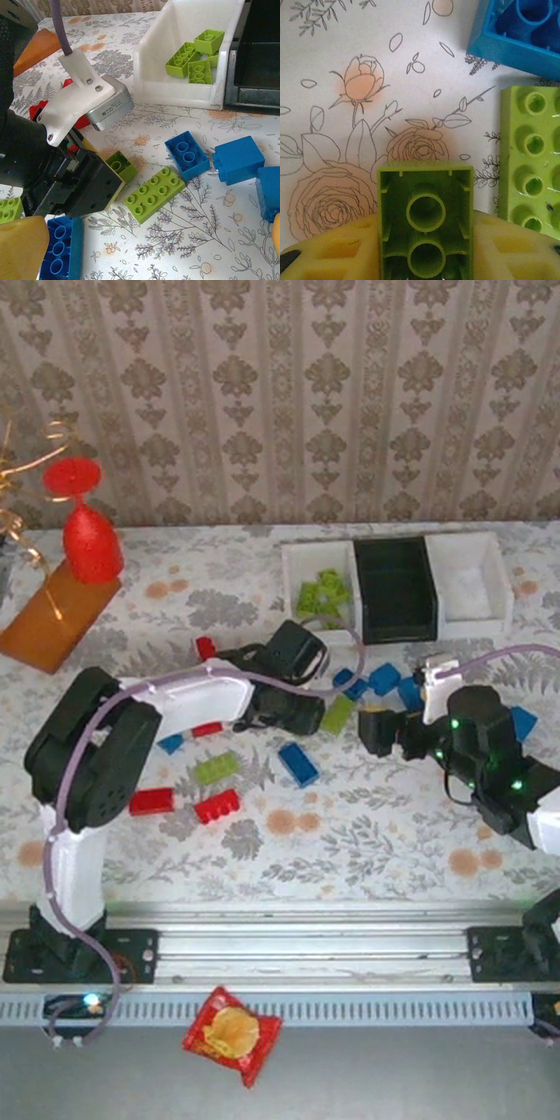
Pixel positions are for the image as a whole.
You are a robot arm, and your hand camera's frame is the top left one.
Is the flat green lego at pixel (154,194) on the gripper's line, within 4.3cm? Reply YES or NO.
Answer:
NO
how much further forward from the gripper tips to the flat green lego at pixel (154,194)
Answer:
0.127m ahead.
